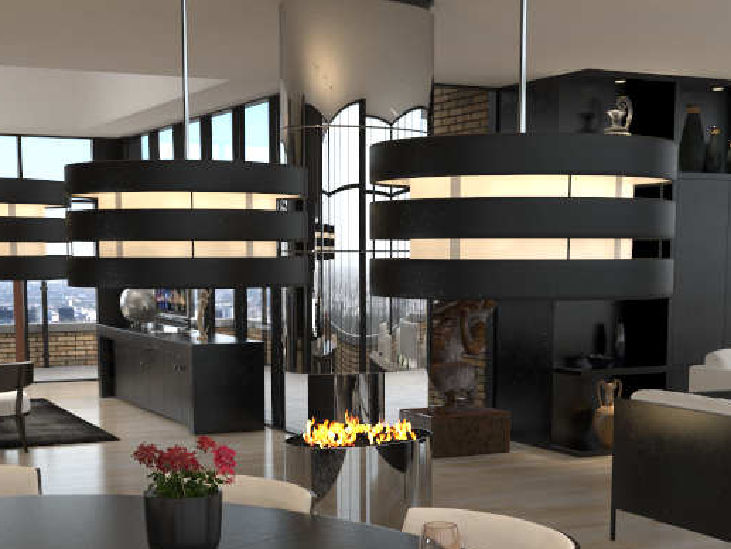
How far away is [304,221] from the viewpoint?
9.15 feet

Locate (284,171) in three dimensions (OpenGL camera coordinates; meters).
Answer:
(-0.17, 0.21, -2.69)

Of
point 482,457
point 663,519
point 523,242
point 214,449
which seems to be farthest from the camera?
point 482,457

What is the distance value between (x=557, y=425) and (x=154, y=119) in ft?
17.5

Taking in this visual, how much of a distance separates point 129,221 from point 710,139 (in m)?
7.76

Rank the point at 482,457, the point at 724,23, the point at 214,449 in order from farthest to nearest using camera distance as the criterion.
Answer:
the point at 482,457
the point at 724,23
the point at 214,449

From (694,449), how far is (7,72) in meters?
9.65

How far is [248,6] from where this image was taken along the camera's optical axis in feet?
21.8

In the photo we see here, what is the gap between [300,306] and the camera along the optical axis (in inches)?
240

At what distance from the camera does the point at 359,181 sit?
609cm

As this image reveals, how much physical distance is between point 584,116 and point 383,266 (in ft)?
24.3

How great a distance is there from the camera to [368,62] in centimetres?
610

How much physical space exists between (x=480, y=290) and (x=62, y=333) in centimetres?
1277

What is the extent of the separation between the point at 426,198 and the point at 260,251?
776 millimetres

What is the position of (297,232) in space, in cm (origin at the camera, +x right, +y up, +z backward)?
(-15, 9, -274)

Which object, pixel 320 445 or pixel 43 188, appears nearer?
pixel 43 188

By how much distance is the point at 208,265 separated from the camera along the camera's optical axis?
2584 millimetres

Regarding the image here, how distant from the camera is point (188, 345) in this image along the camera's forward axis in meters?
10.1

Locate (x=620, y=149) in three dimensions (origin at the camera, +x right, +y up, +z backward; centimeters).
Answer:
(40, 20, -200)

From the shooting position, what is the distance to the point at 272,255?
2.79 m

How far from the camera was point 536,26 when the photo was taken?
7221 mm

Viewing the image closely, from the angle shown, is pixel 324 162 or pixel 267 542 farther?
pixel 324 162

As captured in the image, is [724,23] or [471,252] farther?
[724,23]
